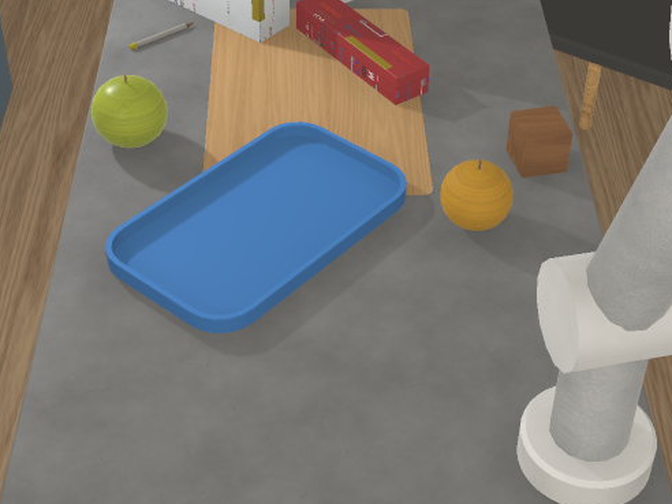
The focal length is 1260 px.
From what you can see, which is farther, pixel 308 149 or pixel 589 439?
pixel 308 149

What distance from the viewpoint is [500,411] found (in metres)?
1.07

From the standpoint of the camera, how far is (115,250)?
1.21m

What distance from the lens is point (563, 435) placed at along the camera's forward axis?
982 mm

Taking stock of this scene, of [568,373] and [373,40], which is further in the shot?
[373,40]

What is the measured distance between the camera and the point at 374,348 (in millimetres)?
1123

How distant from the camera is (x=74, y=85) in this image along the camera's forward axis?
114.52 inches

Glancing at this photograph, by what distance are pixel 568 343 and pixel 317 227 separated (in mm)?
405

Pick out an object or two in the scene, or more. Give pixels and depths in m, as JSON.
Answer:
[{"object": "tray", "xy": [254, 226], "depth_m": 1.242}, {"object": "cube", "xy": [538, 141], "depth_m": 1.279}, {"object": "box", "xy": [362, 48], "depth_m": 1.420}]

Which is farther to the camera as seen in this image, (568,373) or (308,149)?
(308,149)

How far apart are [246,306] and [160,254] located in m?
0.11

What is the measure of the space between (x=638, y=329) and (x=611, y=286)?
0.06 metres

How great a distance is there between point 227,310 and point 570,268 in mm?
378

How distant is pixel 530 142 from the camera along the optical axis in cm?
127.8

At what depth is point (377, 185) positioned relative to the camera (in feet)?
4.24

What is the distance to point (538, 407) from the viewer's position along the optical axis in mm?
1025

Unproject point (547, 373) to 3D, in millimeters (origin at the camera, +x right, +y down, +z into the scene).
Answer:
(185, 107, 1101)

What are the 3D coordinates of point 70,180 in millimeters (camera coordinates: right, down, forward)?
(-546, -147, 2649)
